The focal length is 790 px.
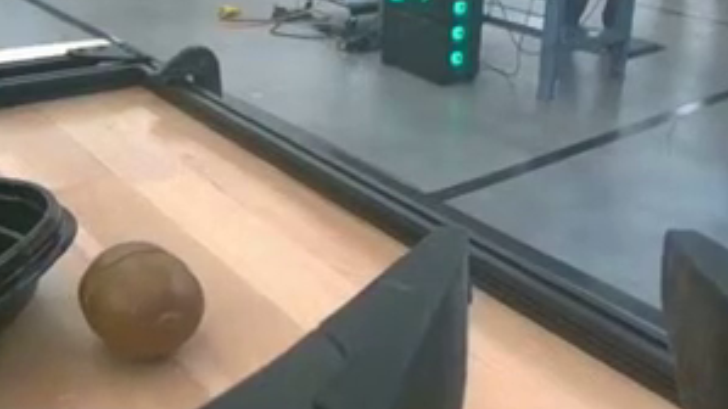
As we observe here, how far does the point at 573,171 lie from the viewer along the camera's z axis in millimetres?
2620

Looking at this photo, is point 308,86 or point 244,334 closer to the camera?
point 244,334

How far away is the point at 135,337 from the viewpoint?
0.404 metres

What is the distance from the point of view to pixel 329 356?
70 mm

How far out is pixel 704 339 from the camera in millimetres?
85

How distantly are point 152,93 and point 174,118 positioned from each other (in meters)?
0.072

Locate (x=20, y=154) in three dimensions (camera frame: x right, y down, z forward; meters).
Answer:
(-0.261, -0.040, 0.647)

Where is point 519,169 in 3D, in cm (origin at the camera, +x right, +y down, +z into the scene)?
(53.0, -12.1, 261.9)

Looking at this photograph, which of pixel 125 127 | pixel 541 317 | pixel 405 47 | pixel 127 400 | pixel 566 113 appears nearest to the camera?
pixel 127 400

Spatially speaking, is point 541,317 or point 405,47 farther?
point 405,47

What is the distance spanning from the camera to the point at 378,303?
0.265 ft

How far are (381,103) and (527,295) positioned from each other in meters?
2.757

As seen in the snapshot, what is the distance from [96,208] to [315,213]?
0.480 feet

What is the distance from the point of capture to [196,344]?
42.4 centimetres

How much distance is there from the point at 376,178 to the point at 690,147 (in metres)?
2.603

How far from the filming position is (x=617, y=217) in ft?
7.655

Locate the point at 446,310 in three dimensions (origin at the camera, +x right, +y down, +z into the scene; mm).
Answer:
(9, 11, 85)

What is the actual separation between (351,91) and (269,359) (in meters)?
2.927

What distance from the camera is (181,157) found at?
657 millimetres

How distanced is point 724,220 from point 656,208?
0.700 feet

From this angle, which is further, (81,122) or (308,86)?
(308,86)

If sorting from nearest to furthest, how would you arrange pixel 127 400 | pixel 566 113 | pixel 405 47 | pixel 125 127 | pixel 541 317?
1. pixel 127 400
2. pixel 541 317
3. pixel 125 127
4. pixel 566 113
5. pixel 405 47

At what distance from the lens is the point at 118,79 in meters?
0.808
